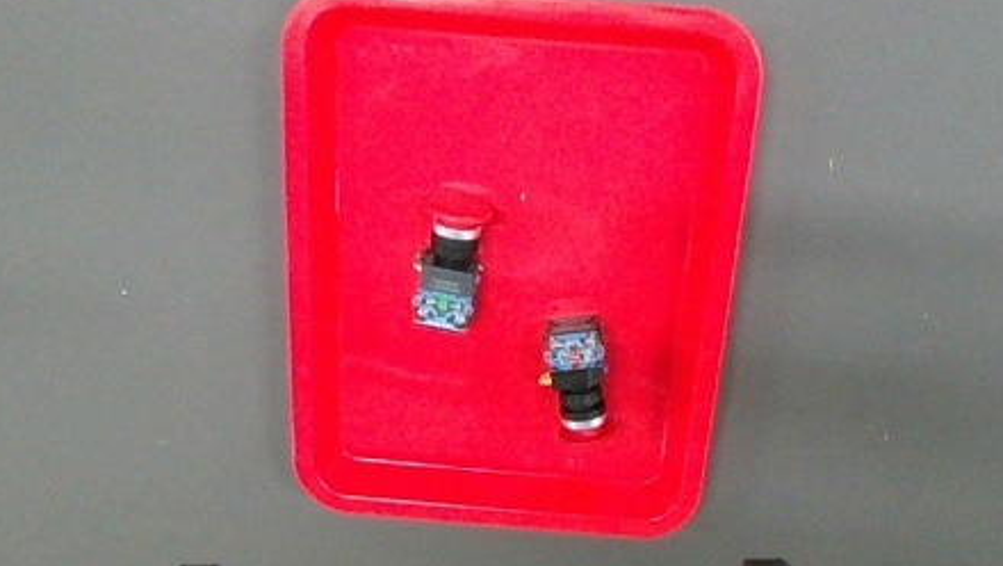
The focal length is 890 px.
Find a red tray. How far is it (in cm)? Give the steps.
Position in the image: (584, 122)
Edge pixels: (287, 244), (733, 276)
Span in the image = √((733 - 287)² + (276 - 244)²) = 447 px
Actual span ≈ 26.6 cm
Distance from the camera = focal length × actual span / span in the image = 890 × 26.6 / 447 = 53.0 cm
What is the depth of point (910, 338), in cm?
55.1
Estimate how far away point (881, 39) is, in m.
0.493
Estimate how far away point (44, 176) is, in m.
0.541
